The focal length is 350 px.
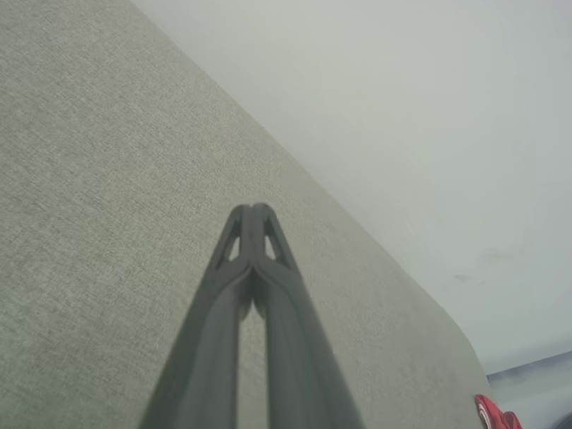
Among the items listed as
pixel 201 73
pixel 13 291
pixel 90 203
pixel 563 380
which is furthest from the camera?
pixel 563 380

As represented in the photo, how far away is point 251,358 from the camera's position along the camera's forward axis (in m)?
0.228

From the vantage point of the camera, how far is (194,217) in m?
0.252

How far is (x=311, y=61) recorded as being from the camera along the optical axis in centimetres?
61.2

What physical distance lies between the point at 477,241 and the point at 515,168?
20.4cm

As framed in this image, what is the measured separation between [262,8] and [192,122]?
36.5 cm

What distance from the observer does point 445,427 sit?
1.222 feet

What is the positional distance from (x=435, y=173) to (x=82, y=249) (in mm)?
709

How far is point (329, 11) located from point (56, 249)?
564 millimetres

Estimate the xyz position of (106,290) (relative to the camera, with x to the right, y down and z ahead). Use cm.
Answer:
(-9.4, 4.0, 17.9)

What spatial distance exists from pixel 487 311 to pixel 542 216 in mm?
330

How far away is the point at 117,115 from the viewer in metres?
0.244

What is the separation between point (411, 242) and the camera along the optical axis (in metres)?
0.862

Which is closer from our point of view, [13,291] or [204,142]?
[13,291]

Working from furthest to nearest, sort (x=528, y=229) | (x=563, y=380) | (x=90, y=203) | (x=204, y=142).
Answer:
(x=563, y=380)
(x=528, y=229)
(x=204, y=142)
(x=90, y=203)

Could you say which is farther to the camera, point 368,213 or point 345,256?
point 368,213

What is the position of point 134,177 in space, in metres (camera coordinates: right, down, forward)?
(-0.102, -0.025, 0.226)

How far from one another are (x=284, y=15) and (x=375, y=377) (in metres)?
0.549

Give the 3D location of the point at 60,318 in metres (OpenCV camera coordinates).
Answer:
(-0.105, 0.049, 0.157)

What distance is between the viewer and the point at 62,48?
0.773 feet

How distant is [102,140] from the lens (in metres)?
0.220

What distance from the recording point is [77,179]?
19.4cm

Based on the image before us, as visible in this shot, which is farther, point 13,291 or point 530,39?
point 530,39
